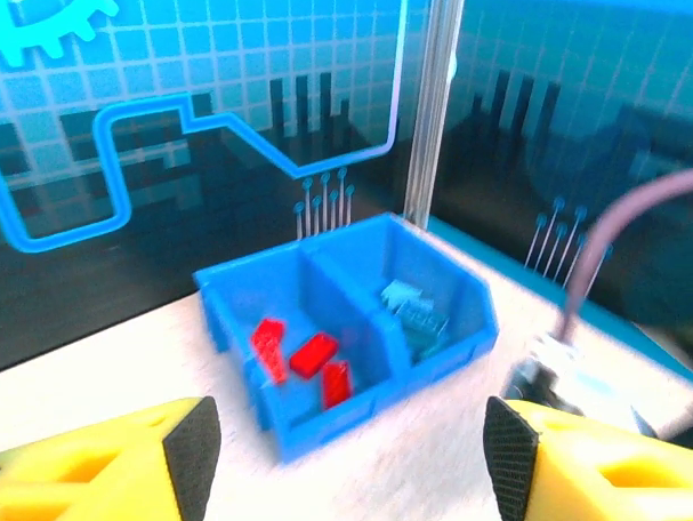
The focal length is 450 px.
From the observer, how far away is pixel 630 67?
56.5 cm

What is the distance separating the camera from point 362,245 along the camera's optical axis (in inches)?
25.98

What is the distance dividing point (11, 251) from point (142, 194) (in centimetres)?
15.7

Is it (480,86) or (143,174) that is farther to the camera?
(480,86)

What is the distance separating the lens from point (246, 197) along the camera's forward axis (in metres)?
0.679

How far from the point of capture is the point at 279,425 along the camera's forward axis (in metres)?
0.415

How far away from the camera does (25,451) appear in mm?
66

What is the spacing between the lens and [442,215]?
0.911 meters

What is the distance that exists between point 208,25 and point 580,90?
1.665 feet

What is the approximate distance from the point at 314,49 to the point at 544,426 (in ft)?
2.145

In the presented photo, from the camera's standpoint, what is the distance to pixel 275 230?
0.745 metres

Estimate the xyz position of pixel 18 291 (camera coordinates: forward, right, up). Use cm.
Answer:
(53.0, -39.5, -3.8)

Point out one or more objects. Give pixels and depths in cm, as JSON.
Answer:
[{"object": "bin", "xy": [323, 425], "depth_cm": 44.4}]

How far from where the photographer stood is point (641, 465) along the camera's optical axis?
6.7 centimetres

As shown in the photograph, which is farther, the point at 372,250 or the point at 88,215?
the point at 372,250

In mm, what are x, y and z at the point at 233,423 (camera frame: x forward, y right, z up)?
(505, -129, -185)

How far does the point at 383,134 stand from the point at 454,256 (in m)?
0.255

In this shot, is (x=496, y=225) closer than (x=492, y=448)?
No
